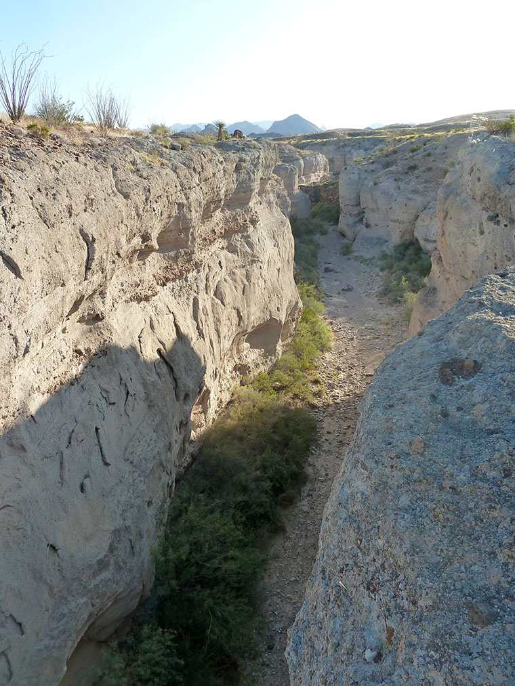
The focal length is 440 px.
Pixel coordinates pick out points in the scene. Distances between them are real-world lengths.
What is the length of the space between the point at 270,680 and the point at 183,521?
2.15 meters

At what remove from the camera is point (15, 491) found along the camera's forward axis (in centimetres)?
388

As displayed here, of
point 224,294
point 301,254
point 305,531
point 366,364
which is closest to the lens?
point 305,531

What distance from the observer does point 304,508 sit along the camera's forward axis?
7.66 m

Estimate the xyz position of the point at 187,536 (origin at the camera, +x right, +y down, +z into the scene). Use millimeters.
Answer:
(-939, 2596, 5945)

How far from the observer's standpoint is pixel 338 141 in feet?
147

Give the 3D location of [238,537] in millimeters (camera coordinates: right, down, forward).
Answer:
(-277, 2788, 6363)

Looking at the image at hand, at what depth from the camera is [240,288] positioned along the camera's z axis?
9.74m

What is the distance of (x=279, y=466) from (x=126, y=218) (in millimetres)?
4852

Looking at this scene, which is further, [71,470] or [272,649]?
[272,649]

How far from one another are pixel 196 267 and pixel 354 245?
1559cm

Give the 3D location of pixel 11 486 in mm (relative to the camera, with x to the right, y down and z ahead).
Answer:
(-2136, 1249, 3859)

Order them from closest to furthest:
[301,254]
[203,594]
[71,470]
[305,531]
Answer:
1. [71,470]
2. [203,594]
3. [305,531]
4. [301,254]

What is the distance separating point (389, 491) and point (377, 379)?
4.15ft

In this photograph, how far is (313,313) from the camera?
46.3 feet

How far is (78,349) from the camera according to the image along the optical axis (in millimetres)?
5023

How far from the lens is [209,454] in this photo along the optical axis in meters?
7.63

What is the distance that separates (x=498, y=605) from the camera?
2.56 metres

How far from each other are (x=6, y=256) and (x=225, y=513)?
4.67 meters

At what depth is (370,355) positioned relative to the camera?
12328 millimetres

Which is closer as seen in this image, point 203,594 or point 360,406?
point 360,406

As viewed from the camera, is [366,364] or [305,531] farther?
[366,364]

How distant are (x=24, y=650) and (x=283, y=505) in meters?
4.65
